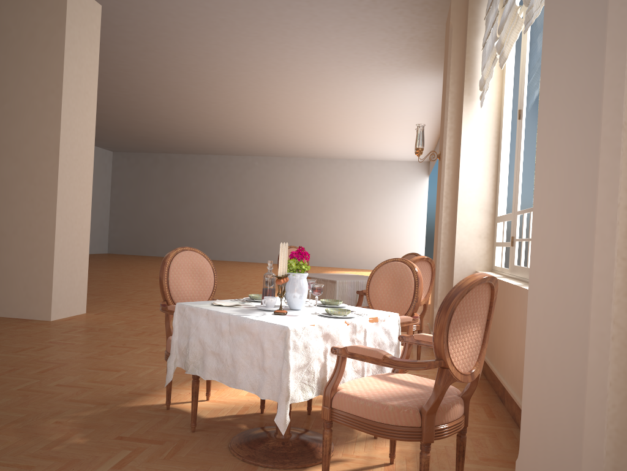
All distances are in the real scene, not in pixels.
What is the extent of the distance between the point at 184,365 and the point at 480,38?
4.21m

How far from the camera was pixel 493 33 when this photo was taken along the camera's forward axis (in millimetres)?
4460

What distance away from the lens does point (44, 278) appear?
5768 millimetres

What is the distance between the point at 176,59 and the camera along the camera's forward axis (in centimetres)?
943

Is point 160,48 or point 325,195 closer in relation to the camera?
point 160,48

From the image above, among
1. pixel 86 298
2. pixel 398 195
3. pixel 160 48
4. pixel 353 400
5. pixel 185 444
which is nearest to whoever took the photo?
pixel 353 400

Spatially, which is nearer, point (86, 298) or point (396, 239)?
point (86, 298)

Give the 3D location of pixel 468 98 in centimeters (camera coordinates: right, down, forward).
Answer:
(147, -136, 515)

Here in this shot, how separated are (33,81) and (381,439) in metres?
5.24

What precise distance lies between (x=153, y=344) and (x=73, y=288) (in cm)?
183

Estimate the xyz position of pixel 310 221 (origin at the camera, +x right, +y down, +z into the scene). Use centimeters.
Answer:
(-10, -76, 2016)

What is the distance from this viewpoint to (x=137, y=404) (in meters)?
3.17

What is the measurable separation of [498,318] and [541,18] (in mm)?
2119

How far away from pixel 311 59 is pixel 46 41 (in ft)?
14.5

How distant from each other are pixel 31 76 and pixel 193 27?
9.32 ft

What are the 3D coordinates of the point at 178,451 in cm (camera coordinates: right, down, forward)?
(-63, 97, 253)

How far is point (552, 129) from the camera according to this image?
4.81 ft

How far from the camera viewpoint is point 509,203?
4547 mm

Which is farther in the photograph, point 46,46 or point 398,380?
point 46,46

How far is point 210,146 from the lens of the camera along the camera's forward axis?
18824mm

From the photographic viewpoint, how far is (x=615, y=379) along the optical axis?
3.51 feet

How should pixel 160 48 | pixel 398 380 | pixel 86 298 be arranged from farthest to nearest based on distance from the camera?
pixel 160 48
pixel 86 298
pixel 398 380

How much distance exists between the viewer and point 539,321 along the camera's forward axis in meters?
1.50
